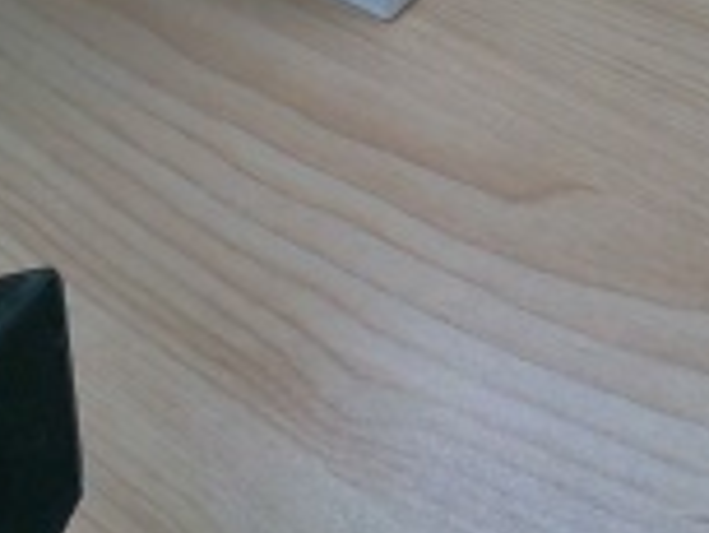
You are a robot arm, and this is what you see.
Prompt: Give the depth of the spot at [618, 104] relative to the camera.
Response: 9.0 inches

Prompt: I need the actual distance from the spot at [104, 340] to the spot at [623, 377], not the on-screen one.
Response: 3.9 inches

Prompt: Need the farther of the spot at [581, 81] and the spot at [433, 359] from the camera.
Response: the spot at [581, 81]

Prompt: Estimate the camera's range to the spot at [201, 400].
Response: 7.3 inches

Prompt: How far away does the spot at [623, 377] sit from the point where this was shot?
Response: 7.4 inches

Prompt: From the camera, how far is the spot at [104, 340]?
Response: 7.6 inches

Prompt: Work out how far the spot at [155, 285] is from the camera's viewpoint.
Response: 7.9 inches

